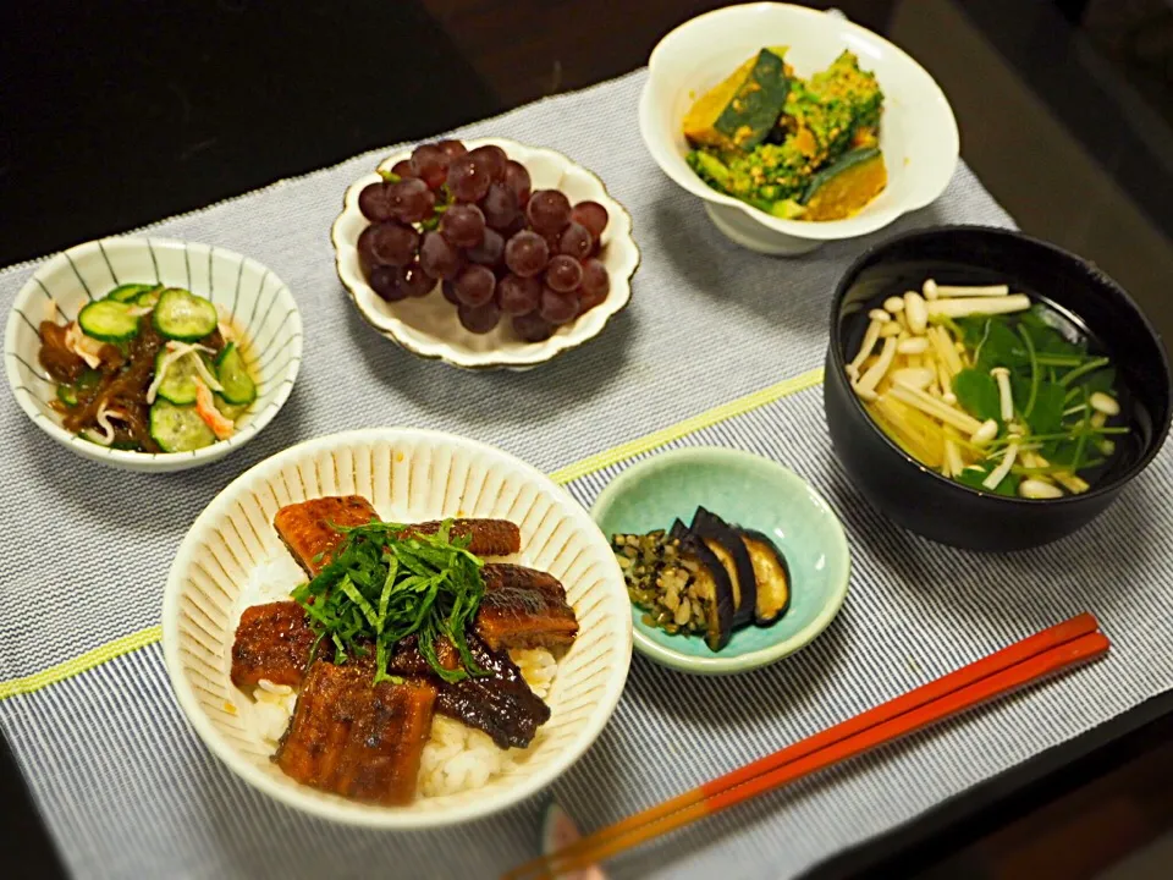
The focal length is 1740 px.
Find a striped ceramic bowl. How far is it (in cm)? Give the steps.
Pixel: (397, 494)
Endpoints: (166, 589), (628, 611)
Size in pixels = √((628 - 166)² + (611 - 589)²) = 463 px
Actual size ≈ 15.5 cm
Depth = focal length · actual size / size in pixels = 1740 · 15.5 / 463 = 58.3 cm
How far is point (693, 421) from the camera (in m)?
0.693
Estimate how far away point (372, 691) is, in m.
0.550
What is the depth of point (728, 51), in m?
0.760
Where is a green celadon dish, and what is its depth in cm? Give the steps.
Pixel: (745, 509)
Endpoints: (638, 462), (824, 628)
Size in pixels = √((824 - 638)² + (628 - 462)²) = 249 px
Actual size ≈ 9.2 cm
Depth = focal length · actual size / size in pixels = 1740 · 9.2 / 249 = 64.3 cm
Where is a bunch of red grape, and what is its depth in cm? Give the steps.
Pixel: (483, 241)
Endpoints: (358, 197), (610, 285)
Size in pixels = √((610 - 358)² + (285 - 197)²) = 267 px
Actual size ≈ 10.3 cm
Depth = focal length · actual size / size in pixels = 1740 · 10.3 / 267 = 67.1 cm
